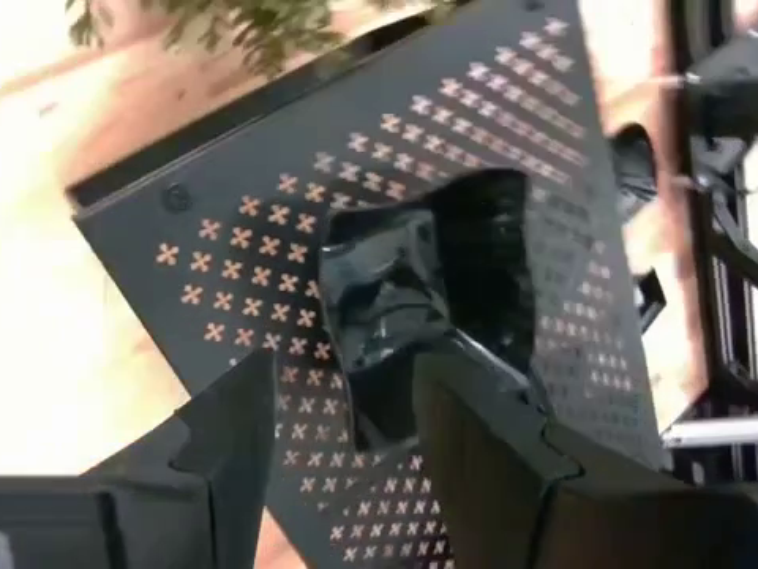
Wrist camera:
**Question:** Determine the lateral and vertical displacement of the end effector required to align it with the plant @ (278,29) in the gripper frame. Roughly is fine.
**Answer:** 1 in to the left, 3 in up.

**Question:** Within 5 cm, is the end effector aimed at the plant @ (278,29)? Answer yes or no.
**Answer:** No.

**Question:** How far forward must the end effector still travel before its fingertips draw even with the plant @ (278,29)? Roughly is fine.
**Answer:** Roughly 5 in.

